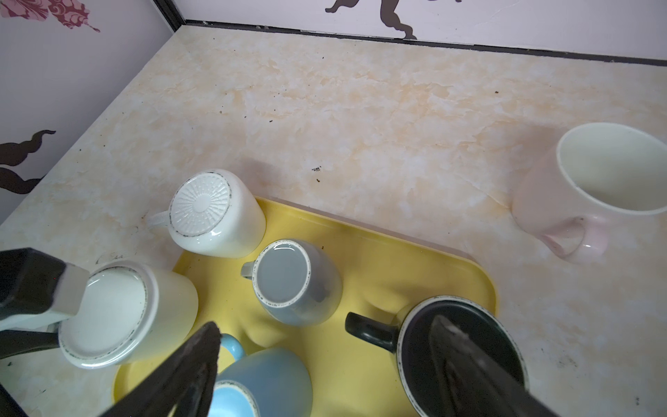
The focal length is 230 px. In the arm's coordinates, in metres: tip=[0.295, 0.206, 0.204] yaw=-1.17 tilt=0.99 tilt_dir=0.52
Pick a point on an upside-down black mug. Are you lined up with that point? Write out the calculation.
Upside-down black mug: at (416, 339)
Going straight down, the gripper lands at: (356, 340)
Gap right in the image ≈ 0.048 m
Gap up in the image ≈ -0.001 m
Image right, in the arm's axes = (cos(yaw), sin(yaw)) = (cos(-1.17), sin(-1.17)) = (0.390, -0.921)
Image up, in the arm's axes = (-sin(yaw), cos(yaw)) = (0.921, 0.390)
Move = gap right × image right + gap up × image up = 0.048 × (0.390, -0.921) + (-0.001) × (0.921, 0.390) = (0.018, -0.045) m
Goal = tip + move = (0.295, 0.206) + (0.018, -0.045) = (0.313, 0.161) m
Distance to move = √(0.018² + (-0.045)²) = 0.048 m
Lined up (within 0.02 m)? 0.048 ≥ 0.02, so no
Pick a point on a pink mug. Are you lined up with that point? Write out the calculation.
Pink mug: at (562, 202)
Going straight down, the gripper lands at: (356, 340)
Gap right in the image ≈ 0.190 m
Gap up in the image ≈ 0.097 m
Image right, in the arm's axes = (cos(yaw), sin(yaw)) = (cos(-1.17), sin(-1.17)) = (0.390, -0.921)
Image up, in the arm's axes = (-sin(yaw), cos(yaw)) = (0.921, 0.390)
Move = gap right × image right + gap up × image up = 0.190 × (0.390, -0.921) + 0.097 × (0.921, 0.390) = (0.163, -0.137) m
Goal = tip + move = (0.295, 0.206) + (0.163, -0.137) = (0.458, 0.069) m
Distance to move = √(0.163² + (-0.137)²) = 0.213 m
Lined up (within 0.02 m)? 0.213 ≥ 0.02, so no
